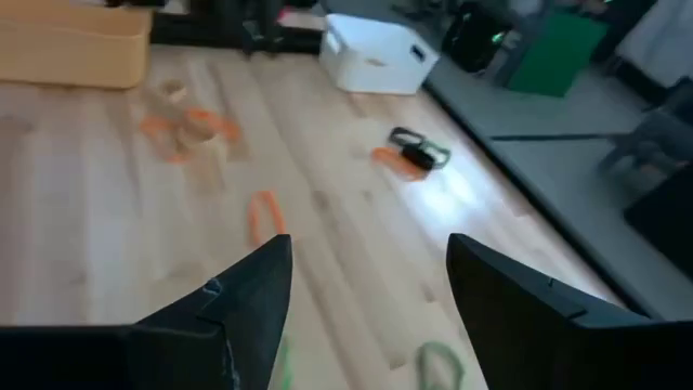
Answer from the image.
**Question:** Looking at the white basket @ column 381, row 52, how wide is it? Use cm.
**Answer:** 21.1 centimeters.

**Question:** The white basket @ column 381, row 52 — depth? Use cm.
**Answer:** 72.1 centimeters.

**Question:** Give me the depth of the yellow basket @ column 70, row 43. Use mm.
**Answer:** 393 millimeters.

